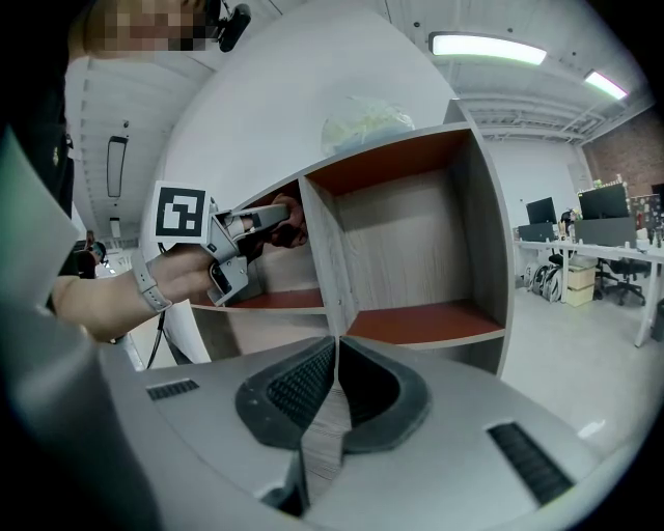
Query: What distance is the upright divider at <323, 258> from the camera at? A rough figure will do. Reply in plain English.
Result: It's about 23 centimeters away.
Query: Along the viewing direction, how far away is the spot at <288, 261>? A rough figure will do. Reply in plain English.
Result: That's 42 centimeters.
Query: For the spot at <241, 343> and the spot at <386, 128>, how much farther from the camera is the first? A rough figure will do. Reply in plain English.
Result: 42 centimeters farther.
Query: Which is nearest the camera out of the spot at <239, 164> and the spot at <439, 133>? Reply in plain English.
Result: the spot at <439, 133>
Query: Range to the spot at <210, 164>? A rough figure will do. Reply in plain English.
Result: The spot at <210, 164> sits about 52 centimeters away.
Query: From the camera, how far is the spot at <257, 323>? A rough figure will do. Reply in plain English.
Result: Roughly 51 centimeters from the viewpoint.
